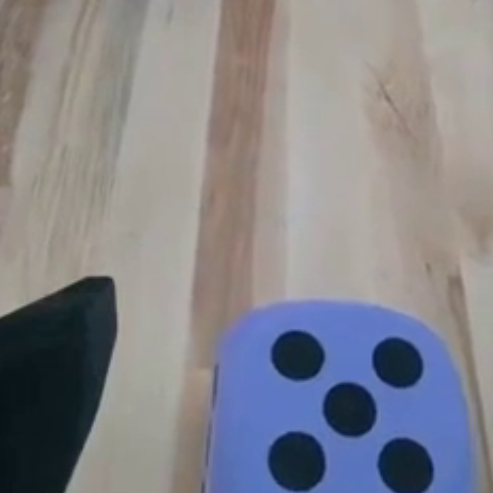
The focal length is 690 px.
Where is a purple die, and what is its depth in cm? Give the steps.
Position in the image: (338, 462)
Opposite edges: (211, 434), (468, 434)
Size in pixels = 468 - 211 = 257 px
Real size ≈ 7.9 cm
Depth = focal length × real size / size in pixels = 690 × 7.9 / 257 = 21.2 cm
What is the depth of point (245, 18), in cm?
43.4
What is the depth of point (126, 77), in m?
0.385
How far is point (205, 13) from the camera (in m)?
0.428
